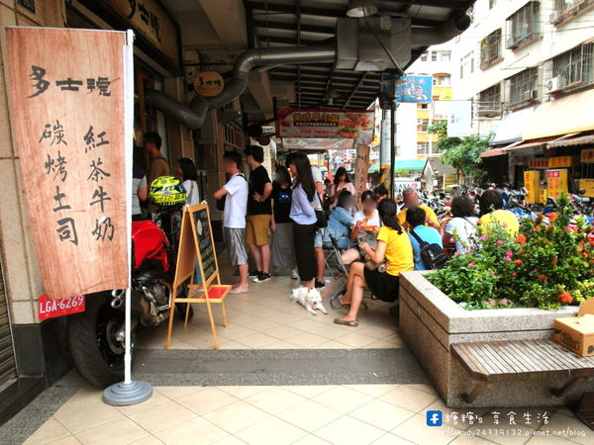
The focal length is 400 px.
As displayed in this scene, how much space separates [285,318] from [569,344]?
110 inches

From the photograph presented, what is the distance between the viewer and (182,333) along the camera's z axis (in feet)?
13.8

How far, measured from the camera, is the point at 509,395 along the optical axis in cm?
276

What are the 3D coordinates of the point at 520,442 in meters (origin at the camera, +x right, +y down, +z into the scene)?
(1.38, 1.36, 2.44)

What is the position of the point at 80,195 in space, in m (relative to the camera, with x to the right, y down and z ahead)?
(-1.42, -0.18, 2.59)

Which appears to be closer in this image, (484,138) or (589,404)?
(589,404)

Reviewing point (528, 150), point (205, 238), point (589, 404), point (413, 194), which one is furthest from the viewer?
point (528, 150)

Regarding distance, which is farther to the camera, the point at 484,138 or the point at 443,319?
the point at 484,138

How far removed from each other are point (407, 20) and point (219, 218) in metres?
5.90

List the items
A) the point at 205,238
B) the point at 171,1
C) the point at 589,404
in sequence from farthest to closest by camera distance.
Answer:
the point at 171,1
the point at 205,238
the point at 589,404

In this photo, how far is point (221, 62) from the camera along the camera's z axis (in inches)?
303

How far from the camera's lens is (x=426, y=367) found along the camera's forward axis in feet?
10.6

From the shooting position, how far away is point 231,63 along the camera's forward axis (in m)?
7.69

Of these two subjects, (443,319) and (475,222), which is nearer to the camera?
(443,319)

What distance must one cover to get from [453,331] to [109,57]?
2947 millimetres

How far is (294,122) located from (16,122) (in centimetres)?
817

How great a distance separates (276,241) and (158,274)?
8.39 feet

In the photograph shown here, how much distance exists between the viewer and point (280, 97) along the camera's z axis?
43.4 ft

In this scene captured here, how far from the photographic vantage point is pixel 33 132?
8.11 feet

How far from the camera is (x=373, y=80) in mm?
10938

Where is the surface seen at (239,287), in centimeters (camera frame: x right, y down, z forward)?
(-82, 92, 563)

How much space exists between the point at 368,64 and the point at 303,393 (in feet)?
19.1

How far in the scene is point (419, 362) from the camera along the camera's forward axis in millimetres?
3426
